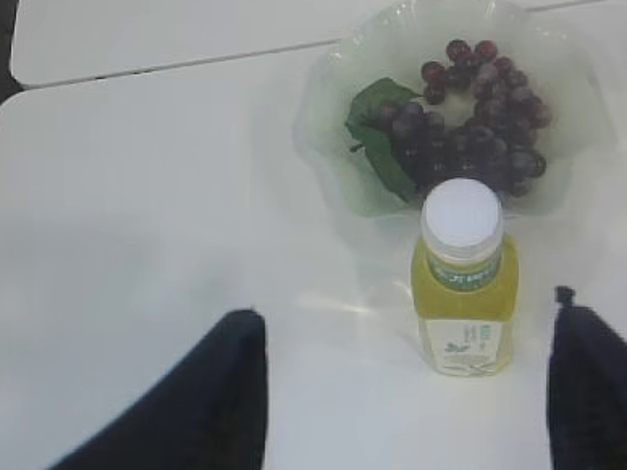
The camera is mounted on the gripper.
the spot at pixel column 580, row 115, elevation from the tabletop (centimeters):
4.6
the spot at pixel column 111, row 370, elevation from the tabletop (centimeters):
0.0
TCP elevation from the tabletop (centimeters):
43.7
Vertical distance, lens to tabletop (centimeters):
55.7
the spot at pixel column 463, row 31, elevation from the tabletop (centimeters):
3.5
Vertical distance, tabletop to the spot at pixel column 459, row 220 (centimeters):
20.5
